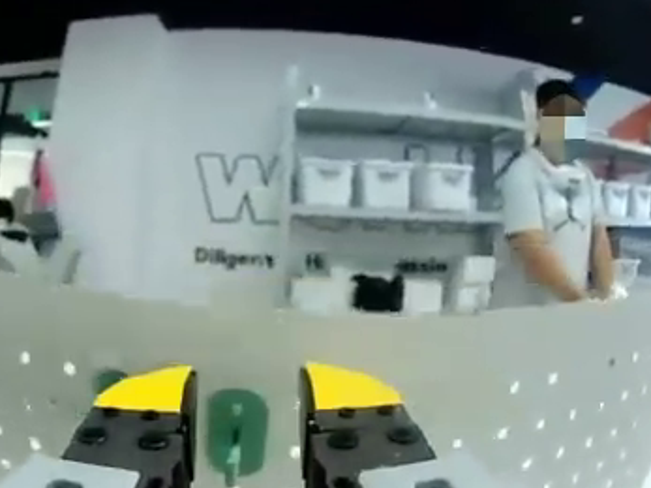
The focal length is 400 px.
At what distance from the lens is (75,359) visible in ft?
0.476

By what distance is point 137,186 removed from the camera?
239.4 cm

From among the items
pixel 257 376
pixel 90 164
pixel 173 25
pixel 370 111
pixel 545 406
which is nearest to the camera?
pixel 257 376

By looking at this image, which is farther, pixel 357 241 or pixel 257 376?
pixel 357 241

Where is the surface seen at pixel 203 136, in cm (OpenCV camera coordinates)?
(-83.1, -73.8, 257.1)

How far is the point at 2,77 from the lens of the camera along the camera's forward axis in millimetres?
2729

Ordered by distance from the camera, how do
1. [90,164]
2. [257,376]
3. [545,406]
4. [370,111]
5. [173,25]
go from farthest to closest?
[173,25] > [90,164] > [370,111] > [545,406] > [257,376]

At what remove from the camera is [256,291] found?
263.3cm

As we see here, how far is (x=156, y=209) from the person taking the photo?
254.2 cm

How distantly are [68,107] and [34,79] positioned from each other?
4.153 feet

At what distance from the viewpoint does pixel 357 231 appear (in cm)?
260.5

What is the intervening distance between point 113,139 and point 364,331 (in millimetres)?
2691

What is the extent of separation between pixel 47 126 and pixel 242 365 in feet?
12.564

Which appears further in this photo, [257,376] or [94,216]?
[94,216]

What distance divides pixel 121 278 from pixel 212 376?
2.561m

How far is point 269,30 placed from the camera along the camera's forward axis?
2605 millimetres

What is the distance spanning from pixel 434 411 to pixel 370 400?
0.095 metres

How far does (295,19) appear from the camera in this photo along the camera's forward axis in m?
2.566

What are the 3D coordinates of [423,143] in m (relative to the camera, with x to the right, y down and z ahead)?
(0.704, -0.679, 2.694)

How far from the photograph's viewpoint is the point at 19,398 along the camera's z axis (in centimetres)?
14.2

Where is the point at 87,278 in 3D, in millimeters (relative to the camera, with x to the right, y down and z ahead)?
(-1563, 281, 2315)

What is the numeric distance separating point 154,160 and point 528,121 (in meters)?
2.494

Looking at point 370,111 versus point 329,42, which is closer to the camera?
point 370,111
